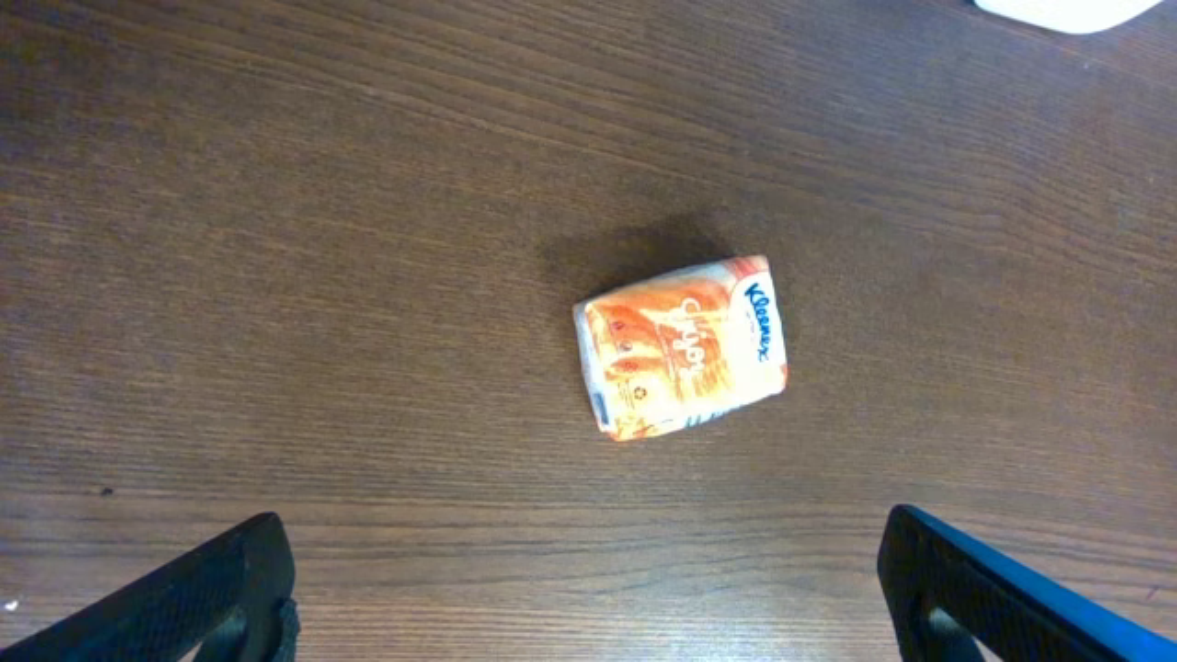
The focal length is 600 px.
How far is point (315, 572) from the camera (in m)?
0.208
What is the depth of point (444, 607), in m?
0.220
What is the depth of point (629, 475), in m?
0.239
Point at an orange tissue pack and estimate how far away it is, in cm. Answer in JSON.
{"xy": [681, 337], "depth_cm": 21.4}
